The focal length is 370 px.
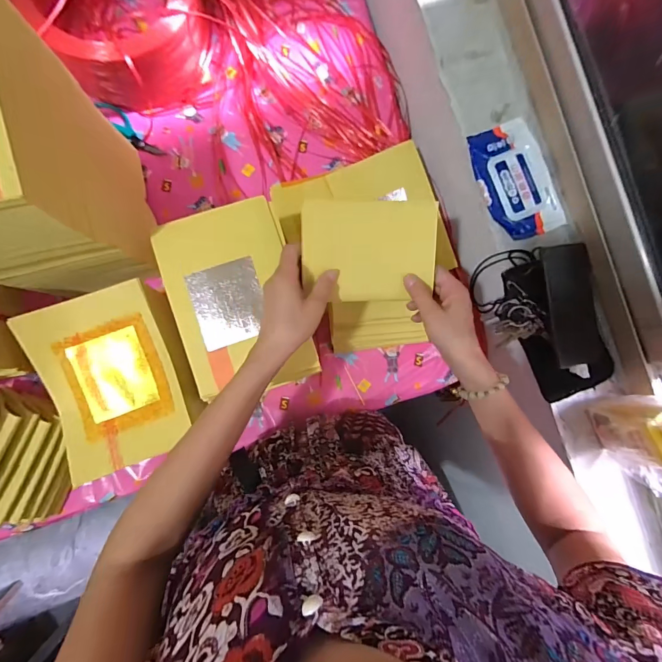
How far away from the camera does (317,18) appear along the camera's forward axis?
0.674 m

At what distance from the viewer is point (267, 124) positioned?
2.175 feet

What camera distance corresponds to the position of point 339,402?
644 millimetres

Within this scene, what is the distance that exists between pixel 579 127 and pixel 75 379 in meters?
0.741

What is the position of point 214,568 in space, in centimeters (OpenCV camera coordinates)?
(-8.3, 16.9, 26.4)

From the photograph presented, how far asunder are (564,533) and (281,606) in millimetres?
309

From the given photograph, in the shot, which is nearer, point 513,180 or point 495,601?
point 495,601

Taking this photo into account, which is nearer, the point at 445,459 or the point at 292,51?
the point at 292,51

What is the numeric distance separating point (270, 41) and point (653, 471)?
88.8cm

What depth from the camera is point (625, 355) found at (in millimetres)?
508

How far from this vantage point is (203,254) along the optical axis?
0.486 meters

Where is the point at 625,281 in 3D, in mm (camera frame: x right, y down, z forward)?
(383, -65, 480)

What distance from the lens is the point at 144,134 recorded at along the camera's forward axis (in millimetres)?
638

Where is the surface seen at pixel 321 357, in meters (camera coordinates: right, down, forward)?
(-0.016, 0.046, 0.647)

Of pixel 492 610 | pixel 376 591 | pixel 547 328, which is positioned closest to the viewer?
pixel 492 610

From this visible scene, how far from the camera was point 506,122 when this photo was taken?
1.795 ft

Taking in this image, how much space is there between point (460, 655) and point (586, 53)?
0.638m

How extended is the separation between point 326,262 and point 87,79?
0.487 meters

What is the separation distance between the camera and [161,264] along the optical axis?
0.478 m

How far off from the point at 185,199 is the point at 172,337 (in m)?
0.279

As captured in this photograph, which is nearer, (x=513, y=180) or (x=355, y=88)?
(x=513, y=180)

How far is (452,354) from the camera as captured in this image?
414mm

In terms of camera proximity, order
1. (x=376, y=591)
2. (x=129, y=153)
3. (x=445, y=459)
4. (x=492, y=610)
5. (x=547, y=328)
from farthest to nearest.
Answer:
(x=445, y=459), (x=129, y=153), (x=547, y=328), (x=376, y=591), (x=492, y=610)
